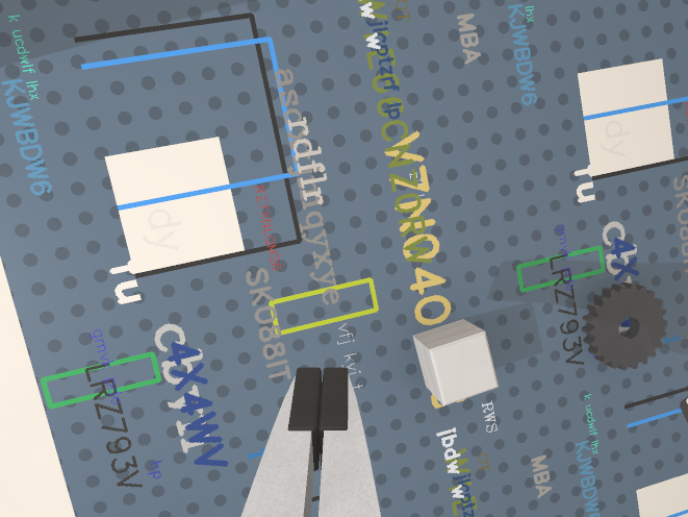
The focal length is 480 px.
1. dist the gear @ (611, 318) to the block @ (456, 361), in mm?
101
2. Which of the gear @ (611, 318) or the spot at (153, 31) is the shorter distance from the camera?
spot at (153, 31)
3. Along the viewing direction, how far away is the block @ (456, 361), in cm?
22.5
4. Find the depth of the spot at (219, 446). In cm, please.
24.1
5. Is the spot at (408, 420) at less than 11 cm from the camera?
No.
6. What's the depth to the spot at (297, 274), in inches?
9.4
